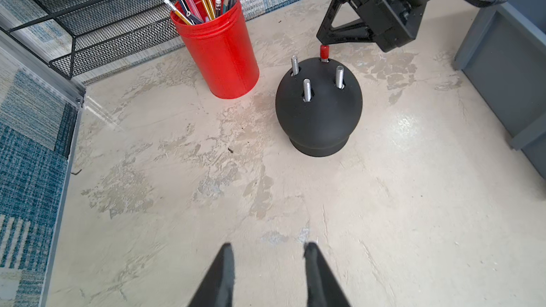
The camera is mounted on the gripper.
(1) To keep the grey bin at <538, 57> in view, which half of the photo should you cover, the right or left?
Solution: Left
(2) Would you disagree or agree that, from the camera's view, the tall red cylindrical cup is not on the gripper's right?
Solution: Agree
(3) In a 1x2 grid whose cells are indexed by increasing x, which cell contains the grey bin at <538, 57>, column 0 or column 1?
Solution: Column 1
